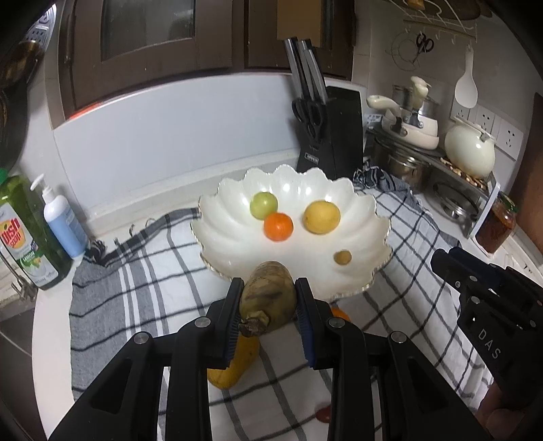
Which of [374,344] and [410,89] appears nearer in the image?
[374,344]

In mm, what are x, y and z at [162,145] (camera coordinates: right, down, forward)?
(-203, -161, 335)

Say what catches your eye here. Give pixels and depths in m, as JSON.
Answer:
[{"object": "white bowl", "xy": [369, 265], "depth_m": 0.249}, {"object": "browned banana", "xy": [266, 299], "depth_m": 0.093}]

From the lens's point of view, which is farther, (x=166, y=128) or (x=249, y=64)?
(x=249, y=64)

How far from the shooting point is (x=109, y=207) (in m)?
0.335

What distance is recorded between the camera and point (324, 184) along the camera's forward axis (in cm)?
38.0

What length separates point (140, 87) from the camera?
268 mm

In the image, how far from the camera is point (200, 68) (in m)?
0.291

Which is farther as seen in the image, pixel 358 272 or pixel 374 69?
pixel 374 69

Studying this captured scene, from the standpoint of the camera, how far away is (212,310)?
0.085 m

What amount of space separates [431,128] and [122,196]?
0.732 metres

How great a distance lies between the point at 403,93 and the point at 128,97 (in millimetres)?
604

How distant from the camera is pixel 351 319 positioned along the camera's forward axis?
9.32 inches

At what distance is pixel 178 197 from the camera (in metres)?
0.401

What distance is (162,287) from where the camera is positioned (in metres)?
0.268

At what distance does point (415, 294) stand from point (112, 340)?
447 millimetres

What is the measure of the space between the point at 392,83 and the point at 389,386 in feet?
2.483

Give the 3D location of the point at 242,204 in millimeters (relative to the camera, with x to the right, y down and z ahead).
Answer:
(-47, -45, 366)
